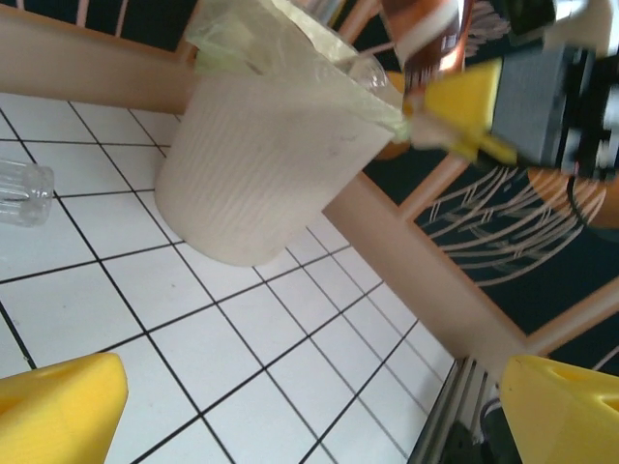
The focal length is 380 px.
The extra depth of the spot at pixel (420, 365) over the spot at pixel (81, 341) is 29.6 cm.
The extra depth of the spot at pixel (491, 40) over the spot at pixel (135, 237) is 19.6 cm.
The extra depth of the spot at pixel (586, 362) over the spot at pixel (450, 30) is 47.4 cm.
